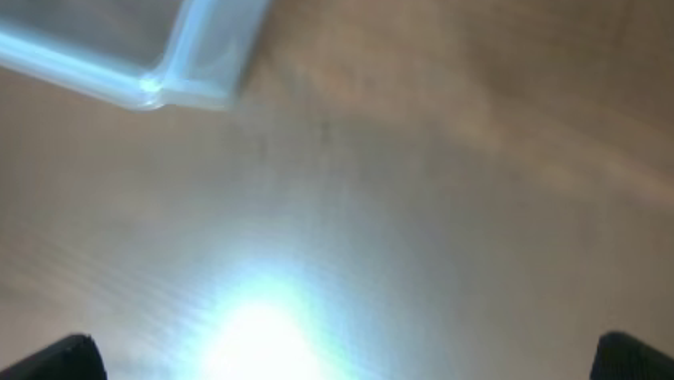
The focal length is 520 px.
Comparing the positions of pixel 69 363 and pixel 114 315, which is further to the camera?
pixel 114 315

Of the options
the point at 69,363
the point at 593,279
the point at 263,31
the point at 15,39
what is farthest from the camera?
the point at 15,39

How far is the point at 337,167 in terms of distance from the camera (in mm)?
305

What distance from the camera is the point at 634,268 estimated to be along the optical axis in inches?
11.02

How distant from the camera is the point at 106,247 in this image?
0.330m

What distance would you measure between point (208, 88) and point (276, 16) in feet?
0.195

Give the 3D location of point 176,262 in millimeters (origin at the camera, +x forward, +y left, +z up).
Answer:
(322, 99, -45)

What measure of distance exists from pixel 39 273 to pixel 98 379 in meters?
0.285

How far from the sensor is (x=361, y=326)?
0.305 metres

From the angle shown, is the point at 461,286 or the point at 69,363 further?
the point at 461,286

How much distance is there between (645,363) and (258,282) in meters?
0.255

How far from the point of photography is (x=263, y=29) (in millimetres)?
311

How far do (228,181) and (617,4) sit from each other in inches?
9.49

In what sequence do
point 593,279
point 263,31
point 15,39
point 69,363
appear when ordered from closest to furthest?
point 69,363 → point 593,279 → point 263,31 → point 15,39

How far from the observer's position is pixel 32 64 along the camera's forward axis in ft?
1.104

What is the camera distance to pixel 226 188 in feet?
1.038

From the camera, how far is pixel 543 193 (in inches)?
11.30

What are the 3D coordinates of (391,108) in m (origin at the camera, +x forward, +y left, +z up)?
(0.300, -0.032, 0.047)

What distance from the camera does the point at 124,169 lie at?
32.7 centimetres

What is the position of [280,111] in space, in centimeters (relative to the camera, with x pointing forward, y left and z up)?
(31.0, 3.3, 4.7)

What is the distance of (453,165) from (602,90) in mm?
89

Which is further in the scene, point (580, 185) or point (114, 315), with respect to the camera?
point (114, 315)

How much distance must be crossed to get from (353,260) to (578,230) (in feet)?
0.415
